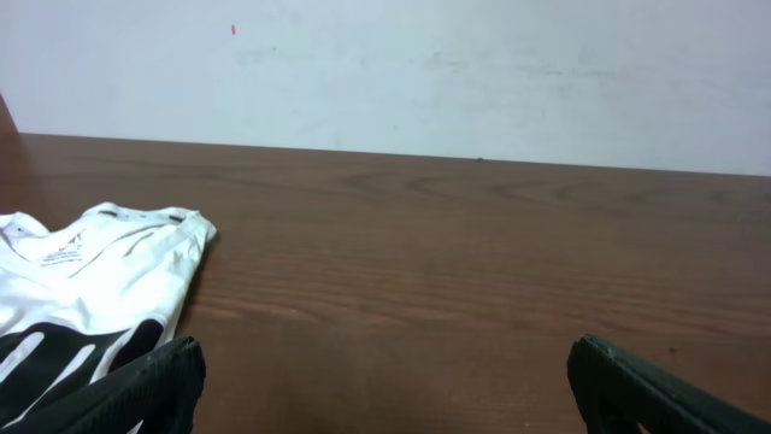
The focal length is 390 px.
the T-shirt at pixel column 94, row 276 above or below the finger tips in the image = above
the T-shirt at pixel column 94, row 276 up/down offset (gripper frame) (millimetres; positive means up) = -99
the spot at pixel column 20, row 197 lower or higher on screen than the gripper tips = higher
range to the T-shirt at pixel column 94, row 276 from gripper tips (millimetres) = 302
